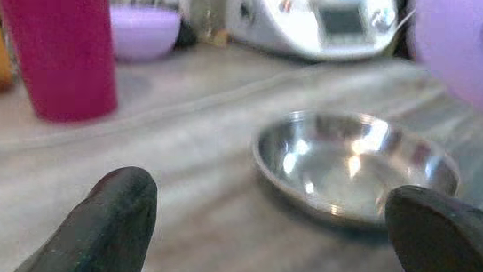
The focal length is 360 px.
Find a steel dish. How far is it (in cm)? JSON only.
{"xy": [352, 165], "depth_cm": 30.2}
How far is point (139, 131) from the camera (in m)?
0.35
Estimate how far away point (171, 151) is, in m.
0.32
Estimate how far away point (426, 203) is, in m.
0.08
